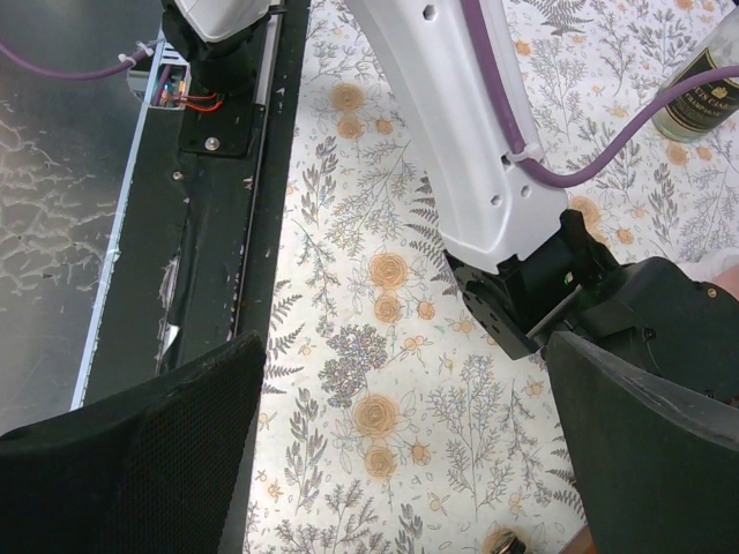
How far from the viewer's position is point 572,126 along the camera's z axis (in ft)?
1.96

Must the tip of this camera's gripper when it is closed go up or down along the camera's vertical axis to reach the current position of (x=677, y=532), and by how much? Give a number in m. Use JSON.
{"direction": "down", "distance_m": 0.022}

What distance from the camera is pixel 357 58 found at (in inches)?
23.88

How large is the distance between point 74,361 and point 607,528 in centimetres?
49.4

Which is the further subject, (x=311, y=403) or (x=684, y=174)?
(x=684, y=174)

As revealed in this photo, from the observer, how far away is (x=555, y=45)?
63.4 cm

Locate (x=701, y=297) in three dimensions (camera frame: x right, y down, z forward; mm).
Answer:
(160, 10, 226)

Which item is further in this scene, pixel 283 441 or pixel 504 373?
pixel 504 373

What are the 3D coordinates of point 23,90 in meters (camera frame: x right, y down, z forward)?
(-0.369, -0.200, 0.564)

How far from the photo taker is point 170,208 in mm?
528

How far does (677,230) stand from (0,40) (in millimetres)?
794

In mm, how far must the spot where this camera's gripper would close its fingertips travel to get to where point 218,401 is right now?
56

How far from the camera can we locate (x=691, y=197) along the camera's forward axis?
576mm

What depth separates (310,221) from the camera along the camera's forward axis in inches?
21.13

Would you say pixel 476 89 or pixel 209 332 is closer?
pixel 476 89

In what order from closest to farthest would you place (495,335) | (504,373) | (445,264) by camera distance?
(495,335) → (504,373) → (445,264)

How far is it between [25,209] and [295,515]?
398 millimetres

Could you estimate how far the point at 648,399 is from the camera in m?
0.09

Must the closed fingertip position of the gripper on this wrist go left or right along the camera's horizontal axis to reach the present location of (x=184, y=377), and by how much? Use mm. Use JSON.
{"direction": "left", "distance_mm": 50}

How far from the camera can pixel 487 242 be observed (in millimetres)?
271

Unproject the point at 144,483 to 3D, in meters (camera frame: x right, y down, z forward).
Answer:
(-0.037, 0.035, 0.086)

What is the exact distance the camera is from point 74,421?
8.3cm

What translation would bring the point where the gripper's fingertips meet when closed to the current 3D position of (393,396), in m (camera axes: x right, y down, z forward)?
(0.012, 0.096, 0.336)

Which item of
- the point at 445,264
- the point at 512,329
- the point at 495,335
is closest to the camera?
the point at 512,329

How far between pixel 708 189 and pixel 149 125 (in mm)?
657

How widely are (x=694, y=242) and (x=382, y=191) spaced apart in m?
0.37

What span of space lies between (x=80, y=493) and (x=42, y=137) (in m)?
0.59
